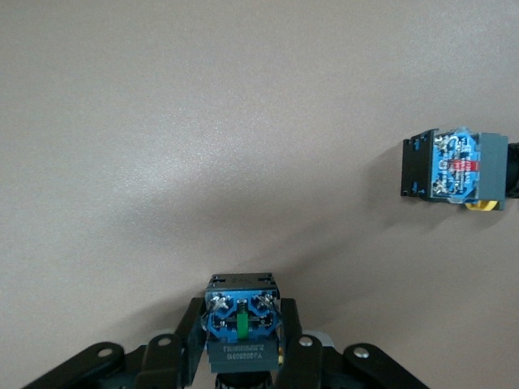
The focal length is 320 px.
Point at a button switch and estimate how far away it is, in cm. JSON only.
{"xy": [242, 325], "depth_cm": 14.0}
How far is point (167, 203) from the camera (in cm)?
16.3
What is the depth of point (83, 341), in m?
0.161
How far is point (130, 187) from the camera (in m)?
0.161
